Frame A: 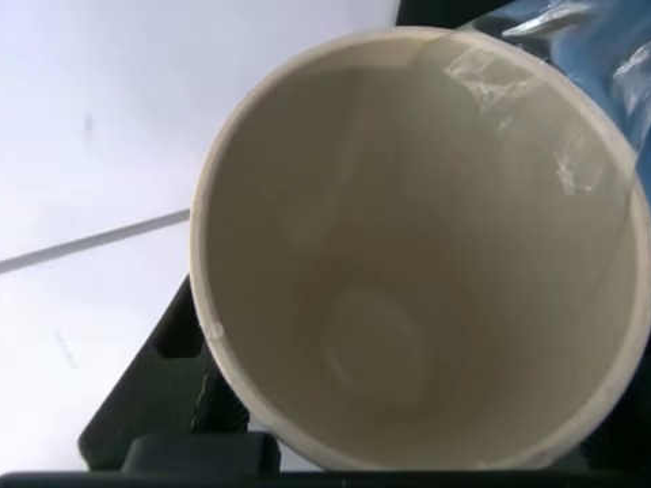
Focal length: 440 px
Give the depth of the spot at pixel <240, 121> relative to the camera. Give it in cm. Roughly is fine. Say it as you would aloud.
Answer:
eight centimetres
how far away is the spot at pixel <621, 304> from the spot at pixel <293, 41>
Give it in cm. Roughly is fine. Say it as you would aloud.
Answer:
twenty-four centimetres
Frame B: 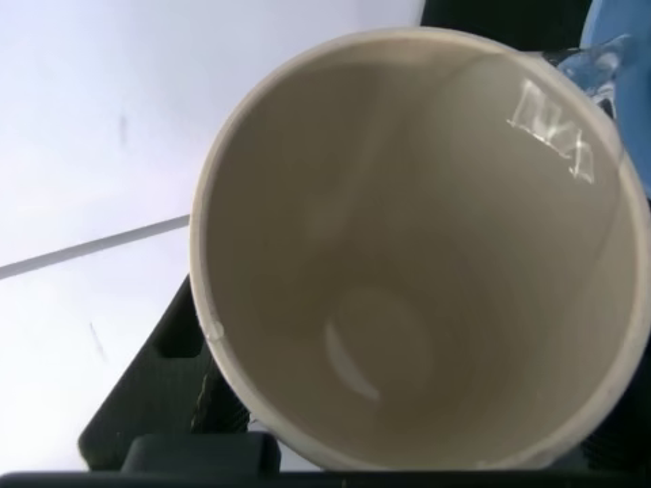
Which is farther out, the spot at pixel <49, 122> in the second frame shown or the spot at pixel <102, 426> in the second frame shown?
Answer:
the spot at pixel <49, 122> in the second frame shown
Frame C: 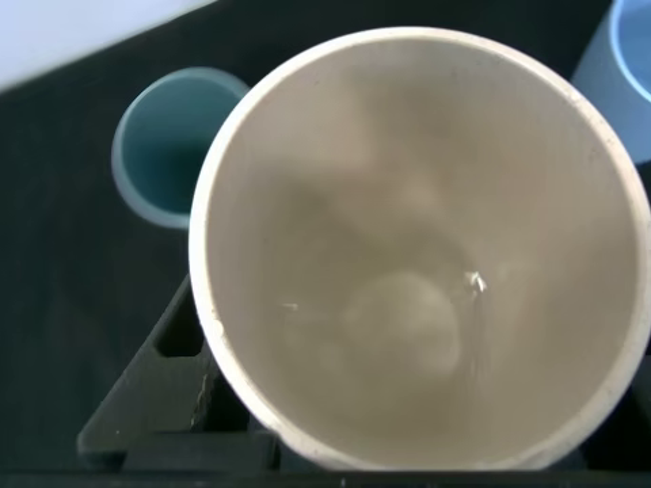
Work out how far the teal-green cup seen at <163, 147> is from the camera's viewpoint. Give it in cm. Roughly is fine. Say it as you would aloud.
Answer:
twenty-three centimetres
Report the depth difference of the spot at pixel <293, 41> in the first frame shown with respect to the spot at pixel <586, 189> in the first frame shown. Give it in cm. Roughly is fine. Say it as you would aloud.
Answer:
eighteen centimetres
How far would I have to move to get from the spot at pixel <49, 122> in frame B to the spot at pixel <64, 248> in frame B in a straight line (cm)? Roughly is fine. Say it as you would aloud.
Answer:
eight centimetres
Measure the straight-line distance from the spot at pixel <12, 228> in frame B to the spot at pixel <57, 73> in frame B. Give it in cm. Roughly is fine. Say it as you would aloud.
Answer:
eleven centimetres
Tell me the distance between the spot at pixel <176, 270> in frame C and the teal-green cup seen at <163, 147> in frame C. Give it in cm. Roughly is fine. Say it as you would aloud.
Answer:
ten centimetres
